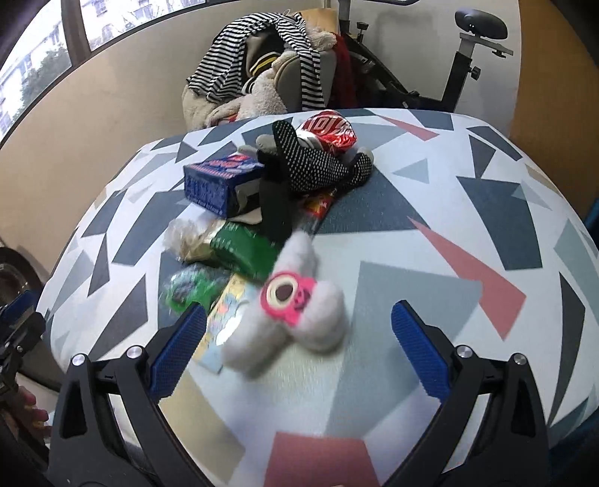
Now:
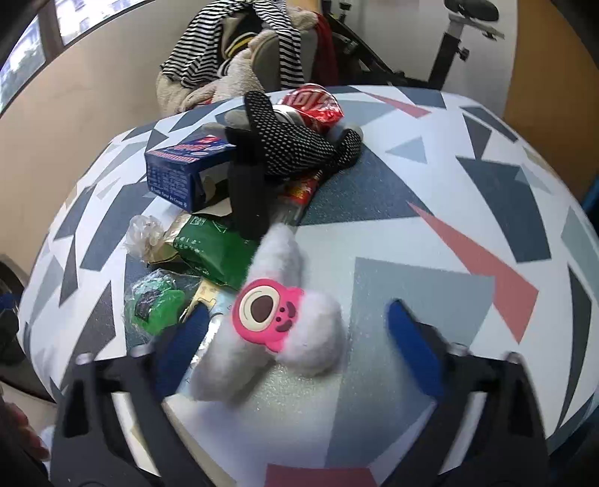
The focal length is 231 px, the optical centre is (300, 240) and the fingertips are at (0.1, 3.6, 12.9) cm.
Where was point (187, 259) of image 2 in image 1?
[221, 256]
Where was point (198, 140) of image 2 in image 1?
[230, 157]
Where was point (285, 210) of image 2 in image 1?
[304, 221]
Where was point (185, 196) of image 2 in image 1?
[222, 205]
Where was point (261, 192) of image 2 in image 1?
[286, 205]
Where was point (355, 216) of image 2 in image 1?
[362, 227]
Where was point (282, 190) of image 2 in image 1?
[302, 204]
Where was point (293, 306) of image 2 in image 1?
[308, 292]
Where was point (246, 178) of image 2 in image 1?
[273, 193]
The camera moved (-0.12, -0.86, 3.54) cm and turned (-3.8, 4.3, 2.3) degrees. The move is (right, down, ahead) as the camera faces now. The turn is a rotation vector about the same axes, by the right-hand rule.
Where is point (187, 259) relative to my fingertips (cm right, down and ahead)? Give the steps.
In image 1: (221, 256)
Lens distortion: too large to triangulate
Depth ≈ 14.9 cm
Right of the camera ≈ -7.9 cm
Down from the camera ≈ 1.3 cm
Offset = (right, down, depth) - fingertips = (-7.9, 1.3, 14.9) - (0.1, 3.6, 12.9) = (-8.0, -2.3, 2.0) cm
Between the fingers? no
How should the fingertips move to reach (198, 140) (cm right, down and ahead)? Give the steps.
In image 1: (230, 157)
Lens distortion: too large to triangulate
Depth ≈ 20.4 cm
Right of the camera ≈ -10.4 cm
Down from the camera ≈ -10.2 cm
Offset = (right, down, depth) - fingertips = (-10.4, -10.2, 20.4) - (0.1, 3.6, 12.9) = (-10.5, -13.8, 7.5) cm
Between the fingers? no
